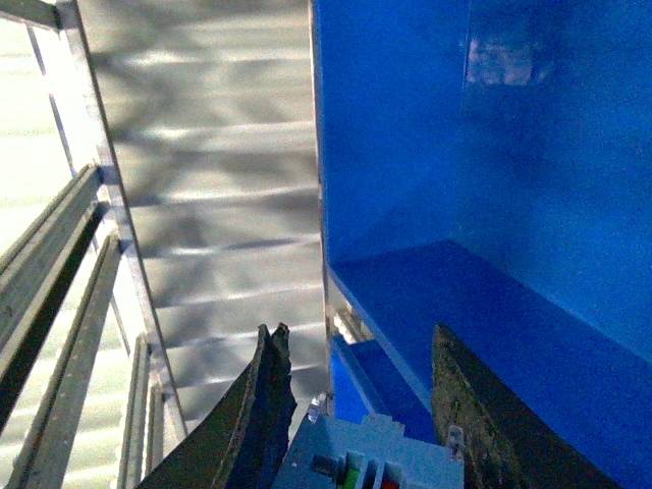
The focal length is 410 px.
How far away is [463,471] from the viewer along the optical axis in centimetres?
7.5

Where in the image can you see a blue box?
[489,204]

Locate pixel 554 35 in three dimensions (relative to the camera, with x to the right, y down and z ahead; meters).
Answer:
(0.200, -0.188, 0.353)

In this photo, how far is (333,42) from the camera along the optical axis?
0.425 m

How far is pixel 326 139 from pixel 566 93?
0.241 meters

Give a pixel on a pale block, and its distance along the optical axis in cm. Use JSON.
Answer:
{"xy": [367, 459], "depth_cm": 7.4}

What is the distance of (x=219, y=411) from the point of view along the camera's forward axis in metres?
0.071

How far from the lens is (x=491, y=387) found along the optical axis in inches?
2.96

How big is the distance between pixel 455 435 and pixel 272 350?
3.9cm

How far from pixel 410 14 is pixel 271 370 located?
0.455 metres

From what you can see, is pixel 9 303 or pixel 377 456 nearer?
pixel 377 456

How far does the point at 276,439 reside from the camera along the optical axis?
76mm

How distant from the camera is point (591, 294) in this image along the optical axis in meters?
0.355

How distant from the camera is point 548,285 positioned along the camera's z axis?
1.315 ft

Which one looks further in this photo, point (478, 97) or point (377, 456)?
point (478, 97)

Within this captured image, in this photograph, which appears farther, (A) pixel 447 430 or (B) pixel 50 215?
(B) pixel 50 215

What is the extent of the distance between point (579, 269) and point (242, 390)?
379 millimetres

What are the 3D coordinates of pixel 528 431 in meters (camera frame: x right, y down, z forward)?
(0.033, 0.030, 0.066)

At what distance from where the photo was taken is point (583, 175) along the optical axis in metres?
0.348
